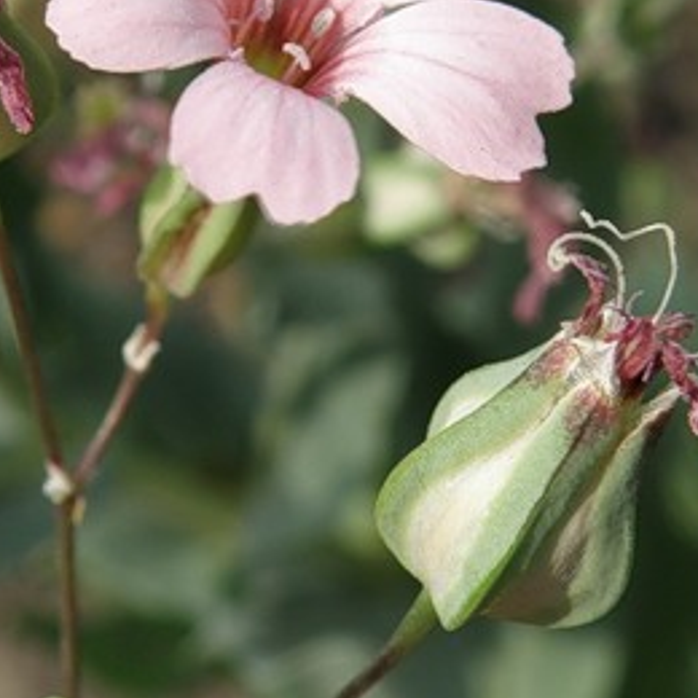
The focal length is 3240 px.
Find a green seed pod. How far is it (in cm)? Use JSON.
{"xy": [543, 465], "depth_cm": 11.9}
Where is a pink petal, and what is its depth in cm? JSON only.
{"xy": [460, 81], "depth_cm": 12.4}
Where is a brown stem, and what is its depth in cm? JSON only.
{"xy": [57, 463], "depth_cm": 13.4}
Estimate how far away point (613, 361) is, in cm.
11.9
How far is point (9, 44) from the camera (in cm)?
12.6
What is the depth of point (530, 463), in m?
0.120
